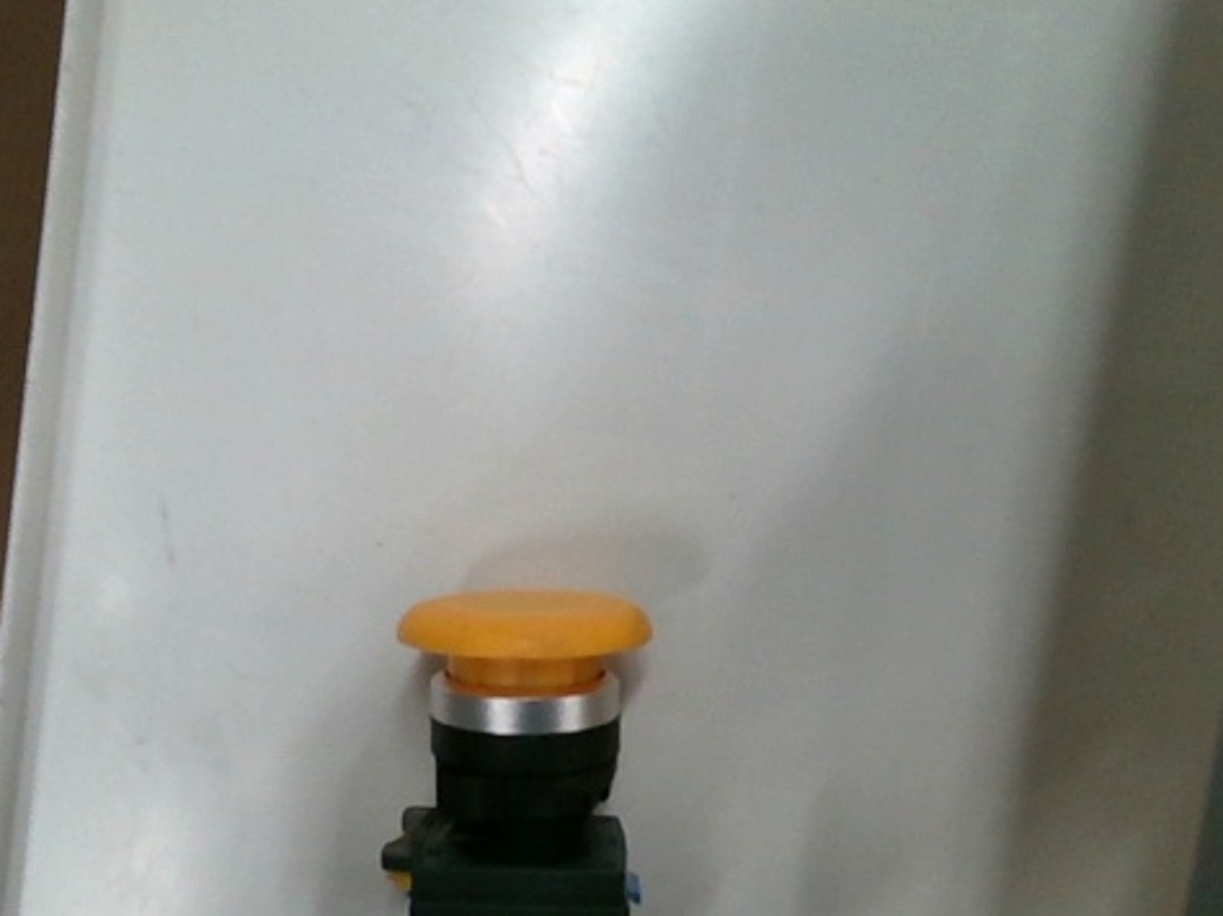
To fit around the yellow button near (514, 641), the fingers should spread 0.017 m.
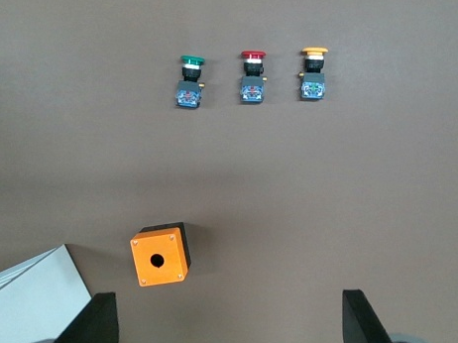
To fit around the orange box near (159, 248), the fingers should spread 0.083 m.
